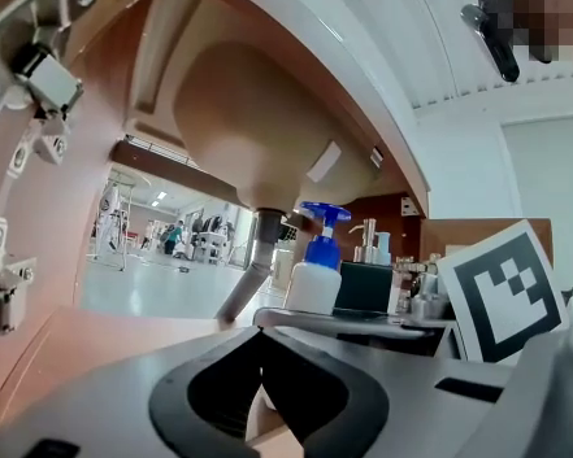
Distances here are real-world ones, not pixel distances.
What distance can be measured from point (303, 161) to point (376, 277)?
16.6 centimetres

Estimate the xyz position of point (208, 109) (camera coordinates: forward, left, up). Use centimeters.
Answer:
(19.8, 8.7, 14.1)

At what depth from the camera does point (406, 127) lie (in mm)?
2390

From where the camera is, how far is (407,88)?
2034 millimetres

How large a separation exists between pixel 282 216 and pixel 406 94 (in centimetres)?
288.5

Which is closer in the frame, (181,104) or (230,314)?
(181,104)

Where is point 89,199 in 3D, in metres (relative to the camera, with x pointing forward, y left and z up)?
(0.201, 0.283, 0.046)

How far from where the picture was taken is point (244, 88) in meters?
0.178

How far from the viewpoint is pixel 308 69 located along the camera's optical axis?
135mm

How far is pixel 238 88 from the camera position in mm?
178

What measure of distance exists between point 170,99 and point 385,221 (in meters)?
0.494

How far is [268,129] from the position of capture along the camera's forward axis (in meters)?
0.210

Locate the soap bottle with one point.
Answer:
[316,279]

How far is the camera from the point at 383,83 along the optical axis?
1.815 m

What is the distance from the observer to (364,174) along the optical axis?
0.325 metres

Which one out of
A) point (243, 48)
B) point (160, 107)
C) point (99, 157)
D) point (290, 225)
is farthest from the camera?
point (290, 225)

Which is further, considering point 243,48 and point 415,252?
point 415,252

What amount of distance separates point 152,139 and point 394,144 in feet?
1.410
